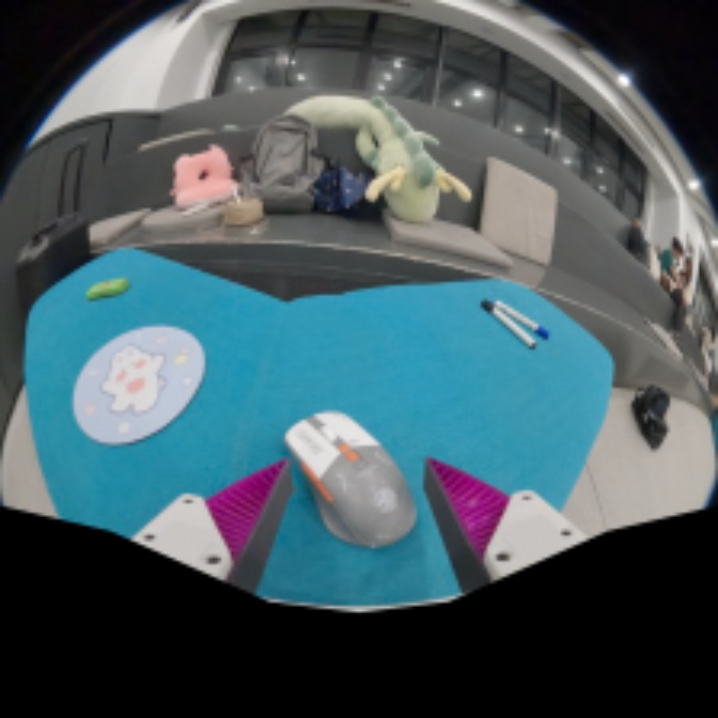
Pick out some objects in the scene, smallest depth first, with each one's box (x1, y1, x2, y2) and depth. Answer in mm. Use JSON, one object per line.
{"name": "gray computer mouse", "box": [285, 410, 417, 548], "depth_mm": 171}
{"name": "gray cushion", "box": [141, 202, 224, 234], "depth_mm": 730}
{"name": "beige pouch", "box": [224, 199, 263, 228], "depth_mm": 786}
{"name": "green dragon plush toy", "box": [285, 96, 471, 224], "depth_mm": 809}
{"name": "gray backpack", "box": [240, 115, 324, 212], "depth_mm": 869}
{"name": "gray cushion", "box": [381, 208, 513, 269], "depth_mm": 884}
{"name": "pink cushion", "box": [170, 144, 237, 208], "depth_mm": 890}
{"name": "dark blue bag", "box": [314, 160, 372, 215], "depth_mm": 966}
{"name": "gray cushion", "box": [481, 157, 558, 266], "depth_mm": 1080}

